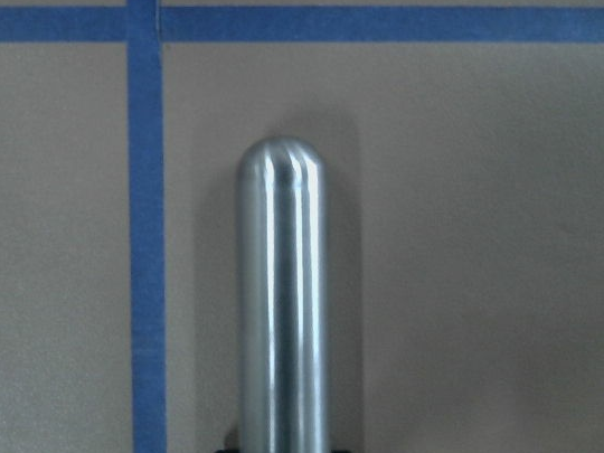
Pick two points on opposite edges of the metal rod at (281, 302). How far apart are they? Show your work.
True size ≈ 2.2 cm
Endpoints: (240, 303), (325, 302)
Size in the image = sqrt((325 - 240)^2 + (303 - 302)^2) = 85 px
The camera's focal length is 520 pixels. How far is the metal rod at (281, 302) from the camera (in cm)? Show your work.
Distance = focal length * true size / size in the image = 520 * 2.2 / 85 = 13.5 cm
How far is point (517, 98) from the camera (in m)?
0.147
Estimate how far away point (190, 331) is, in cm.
15.2
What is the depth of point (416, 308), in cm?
15.1
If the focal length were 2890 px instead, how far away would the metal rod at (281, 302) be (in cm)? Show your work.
Distance = focal length * true size / size in the image = 2890 * 2.2 / 85 = 74.8 cm
